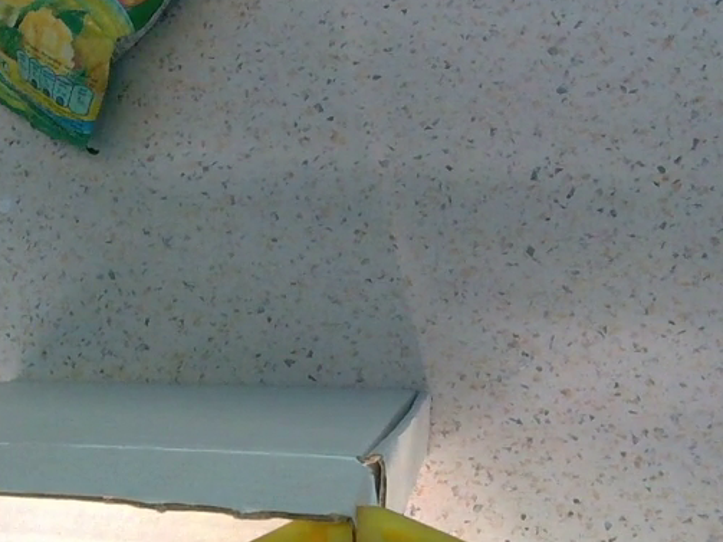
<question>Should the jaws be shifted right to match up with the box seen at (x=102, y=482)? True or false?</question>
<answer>false</answer>
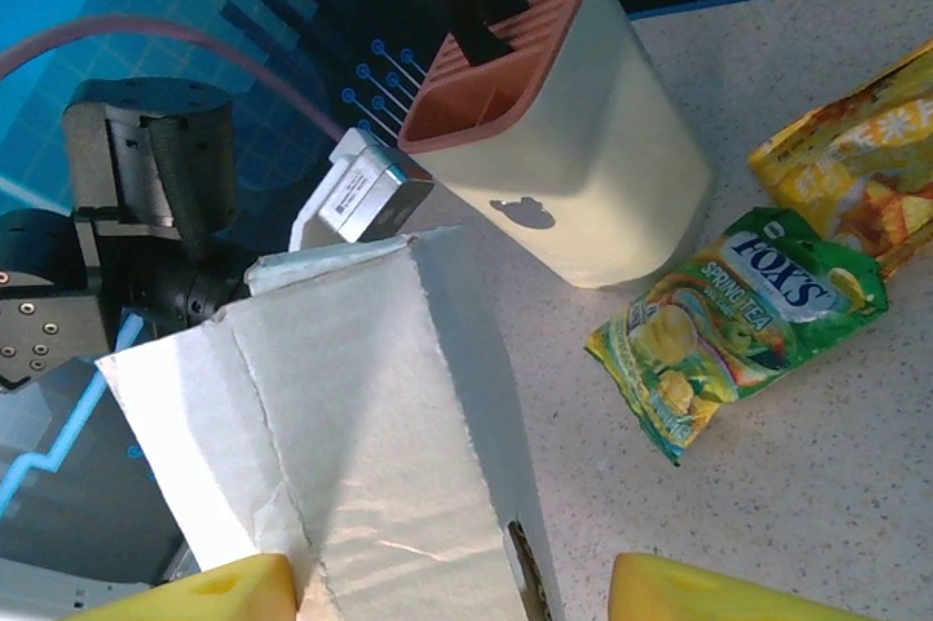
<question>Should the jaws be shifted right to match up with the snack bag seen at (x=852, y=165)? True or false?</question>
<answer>true</answer>
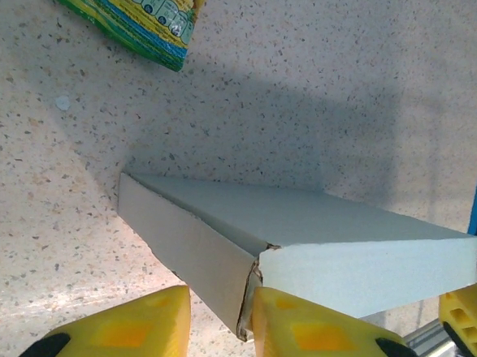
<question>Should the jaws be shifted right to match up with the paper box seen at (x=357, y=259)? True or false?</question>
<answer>true</answer>
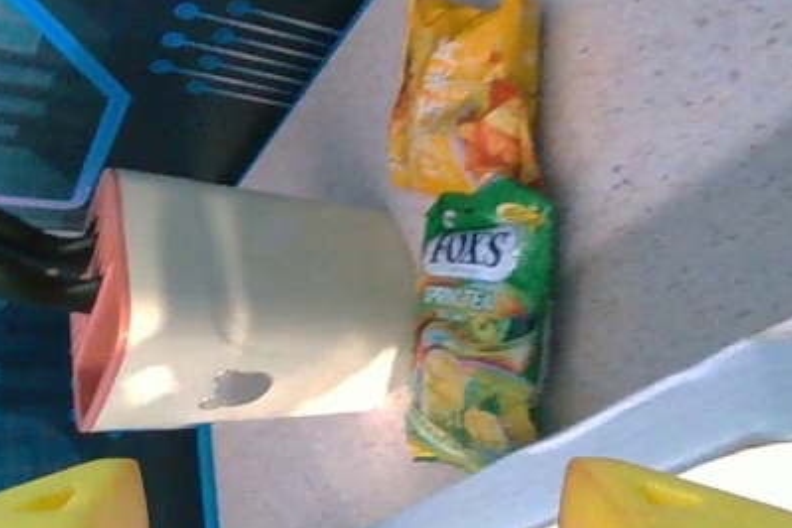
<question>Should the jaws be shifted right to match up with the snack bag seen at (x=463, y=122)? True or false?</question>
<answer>true</answer>
